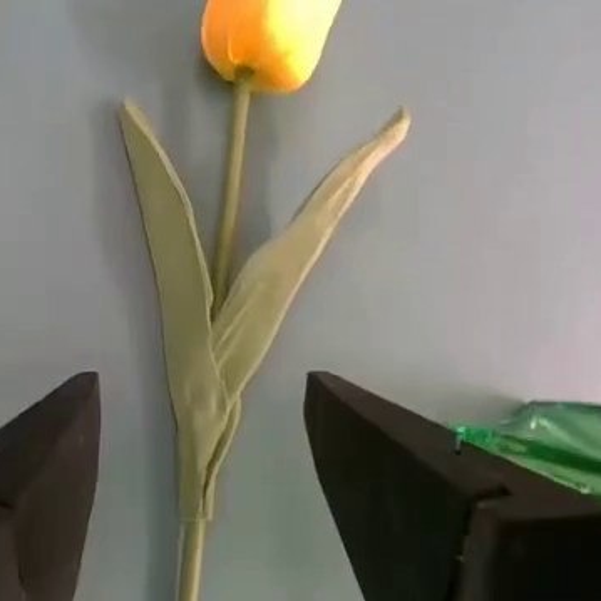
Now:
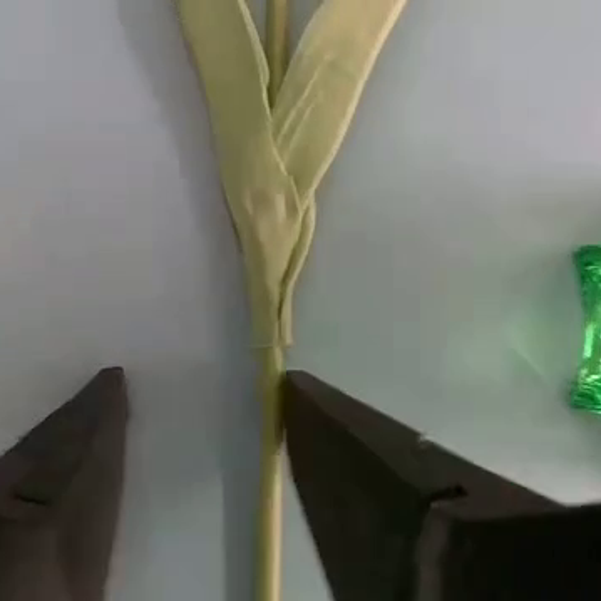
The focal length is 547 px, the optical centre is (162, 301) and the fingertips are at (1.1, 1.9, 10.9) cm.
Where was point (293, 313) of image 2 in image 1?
[215, 495]
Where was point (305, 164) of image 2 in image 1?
[235, 372]
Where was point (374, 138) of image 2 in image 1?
[290, 350]
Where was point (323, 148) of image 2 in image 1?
[250, 360]
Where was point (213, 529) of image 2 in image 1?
out of view
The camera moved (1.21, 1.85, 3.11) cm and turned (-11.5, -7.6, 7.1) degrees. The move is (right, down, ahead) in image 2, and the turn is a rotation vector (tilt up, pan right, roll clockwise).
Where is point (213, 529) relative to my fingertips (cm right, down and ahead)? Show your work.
Same point in image 1: out of view, so can't triangulate
Depth by eye ~ 10.5 cm
Right of the camera = (x - centre x) * depth / focal length = (213 - 162) * 10.5 / 547 = 1.0 cm
Down from the camera = (y - centre y) * depth / focal length = (529 - 301) * 10.5 / 547 = 4.4 cm
Offset = (right, down, depth) - fingertips = (1.0, 4.4, 10.5) - (1.1, 1.9, 10.9) = (-0.1, 2.5, -0.4) cm
If I closed now, would that point be between the fingertips? no
